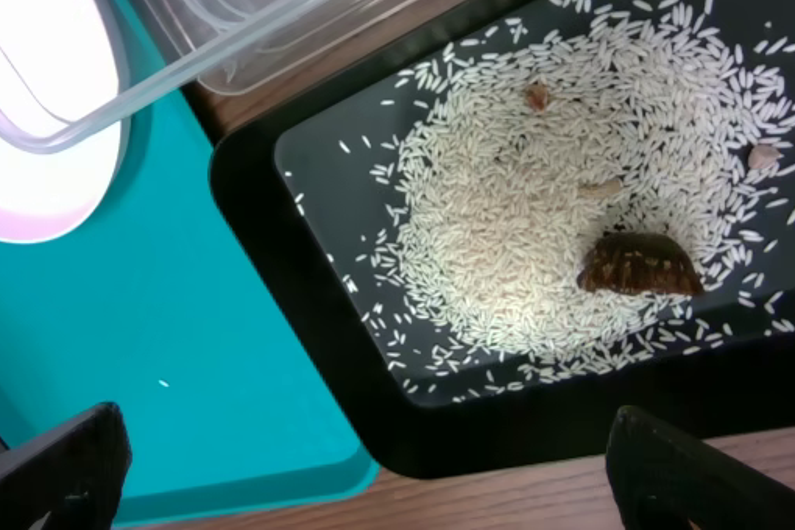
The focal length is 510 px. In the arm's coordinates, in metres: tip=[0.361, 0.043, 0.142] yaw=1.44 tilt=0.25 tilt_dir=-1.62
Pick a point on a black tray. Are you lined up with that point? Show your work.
Black tray: pixel (759, 384)
Going straight down, the gripper lands at: (448, 189)
Gap right in the image ≈ 0.136 m
Gap up in the image ≈ -0.070 m
Image right, in the arm's axes = (cos(yaw), sin(yaw)) = (cos(1.44), sin(1.44)) = (0.130, 0.991)
Image up, in the arm's axes = (-sin(yaw), cos(yaw)) = (-0.991, 0.130)
Move = gap right × image right + gap up × image up = 0.136 × (0.130, 0.991) + (-0.070) × (-0.991, 0.130) = (0.087, 0.126) m
New position = tip + move = (0.361, 0.043) + (0.087, 0.126) = (0.448, 0.169) m
Distance to move = √(0.087² + 0.126²) = 0.153 m
Lined up (within 0.02 m)? 0.153 ≥ 0.02, so no
